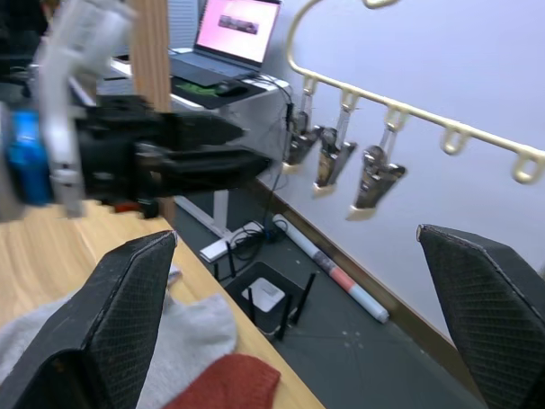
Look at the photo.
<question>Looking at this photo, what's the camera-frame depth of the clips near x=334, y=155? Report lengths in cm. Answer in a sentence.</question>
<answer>Along the camera's viewing axis, the clips near x=334, y=155 is 26.1 centimetres out.</answer>
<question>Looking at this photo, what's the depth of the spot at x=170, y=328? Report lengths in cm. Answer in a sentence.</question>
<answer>Along the camera's viewing axis, the spot at x=170, y=328 is 35.9 centimetres out.</answer>
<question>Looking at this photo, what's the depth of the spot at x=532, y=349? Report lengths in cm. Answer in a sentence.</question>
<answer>Along the camera's viewing axis, the spot at x=532, y=349 is 6.2 centimetres out.</answer>
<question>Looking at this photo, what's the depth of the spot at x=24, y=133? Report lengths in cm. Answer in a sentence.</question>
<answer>Along the camera's viewing axis, the spot at x=24, y=133 is 17.3 centimetres out.</answer>
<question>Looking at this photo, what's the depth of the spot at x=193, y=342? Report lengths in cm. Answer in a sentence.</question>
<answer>Along the camera's viewing axis, the spot at x=193, y=342 is 35.2 centimetres out.</answer>
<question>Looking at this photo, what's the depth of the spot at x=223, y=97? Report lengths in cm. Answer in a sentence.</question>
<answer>Along the camera's viewing axis, the spot at x=223, y=97 is 101.5 centimetres out.</answer>
